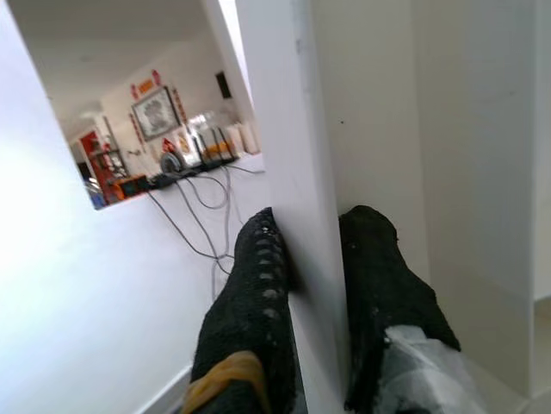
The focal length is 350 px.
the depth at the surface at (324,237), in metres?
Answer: Its depth is about 0.064 m.
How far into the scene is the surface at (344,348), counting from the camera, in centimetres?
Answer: Looks like 6.8 cm.
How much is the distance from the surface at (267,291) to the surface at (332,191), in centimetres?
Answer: I'd say 2.1 cm.
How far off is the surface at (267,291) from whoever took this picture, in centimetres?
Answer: Close to 6.0 cm.
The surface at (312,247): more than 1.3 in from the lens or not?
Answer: Yes.
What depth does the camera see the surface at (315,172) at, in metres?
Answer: 0.061 m.
